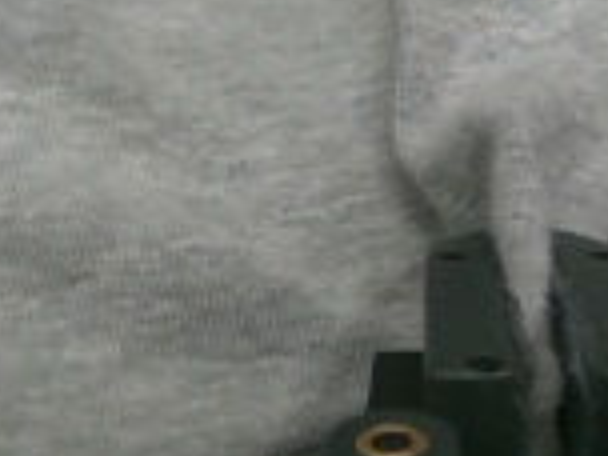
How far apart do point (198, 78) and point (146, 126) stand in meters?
0.01

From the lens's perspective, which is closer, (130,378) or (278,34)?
(130,378)

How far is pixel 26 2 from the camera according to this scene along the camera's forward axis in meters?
0.11

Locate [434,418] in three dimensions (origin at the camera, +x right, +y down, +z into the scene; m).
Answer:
(0.011, 0.016, 0.071)

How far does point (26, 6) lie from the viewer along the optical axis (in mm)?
111

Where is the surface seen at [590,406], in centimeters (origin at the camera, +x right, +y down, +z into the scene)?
(2.5, 1.6, 7.2)

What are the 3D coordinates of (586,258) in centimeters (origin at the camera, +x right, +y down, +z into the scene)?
(3.1, 0.3, 9.0)

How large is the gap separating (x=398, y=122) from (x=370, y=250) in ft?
0.05

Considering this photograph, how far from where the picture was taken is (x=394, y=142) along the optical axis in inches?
4.28

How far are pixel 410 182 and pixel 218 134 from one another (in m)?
0.03

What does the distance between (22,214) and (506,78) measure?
5.8 centimetres

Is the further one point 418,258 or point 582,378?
point 418,258

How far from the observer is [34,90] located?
0.352 feet

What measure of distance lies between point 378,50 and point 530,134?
2.5cm

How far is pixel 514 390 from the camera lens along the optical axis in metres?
0.07

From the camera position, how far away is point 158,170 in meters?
0.10

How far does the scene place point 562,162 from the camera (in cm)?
10.1

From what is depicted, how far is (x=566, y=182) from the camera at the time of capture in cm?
10.0

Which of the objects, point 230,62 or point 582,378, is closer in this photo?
point 582,378

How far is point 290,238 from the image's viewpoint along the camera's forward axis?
0.10 metres
